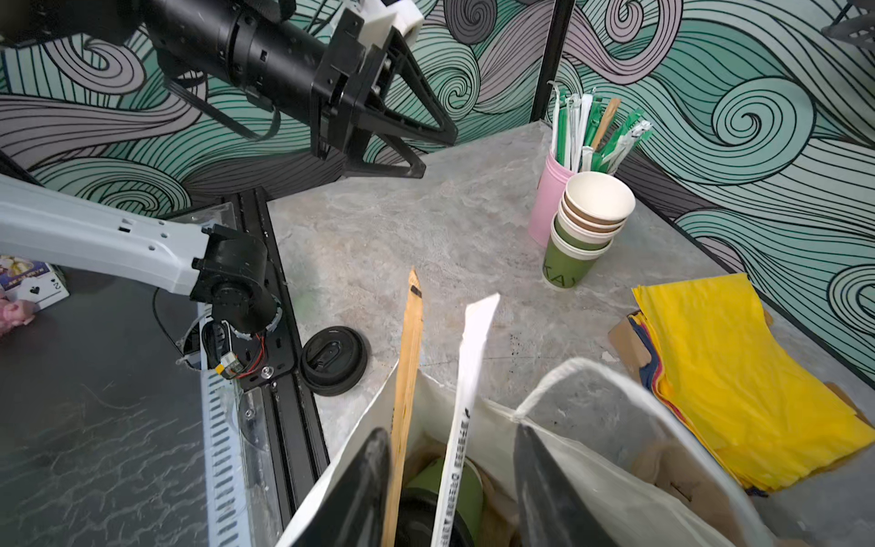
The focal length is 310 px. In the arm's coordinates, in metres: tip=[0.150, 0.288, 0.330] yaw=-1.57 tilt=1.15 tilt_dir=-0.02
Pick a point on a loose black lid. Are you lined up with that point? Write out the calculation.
Loose black lid: pixel (333, 360)
Where the gripper would land, going straight down: (445, 452)
Gap right in the picture ~ -0.139 m
Gap up in the picture ~ 0.152 m
Picture right, in the arm's axes = (cos(yaw), sin(yaw)) = (cos(-1.57), sin(-1.57)) = (0.001, -1.000)
Picture up, in the arm's axes = (-sin(yaw), cos(yaw)) = (1.000, 0.001)
Move = gap right * picture right + gap up * picture up = -0.139 * (0.001, -1.000) + 0.152 * (1.000, 0.001) = (0.152, 0.139) m
Target = tip + move = (0.150, 0.288) + (0.152, 0.139) = (0.302, 0.427) m
Length of the move = sqrt(0.152**2 + 0.139**2) = 0.206 m
Lined up (within 0.02 m)? 0.206 >= 0.02, so no
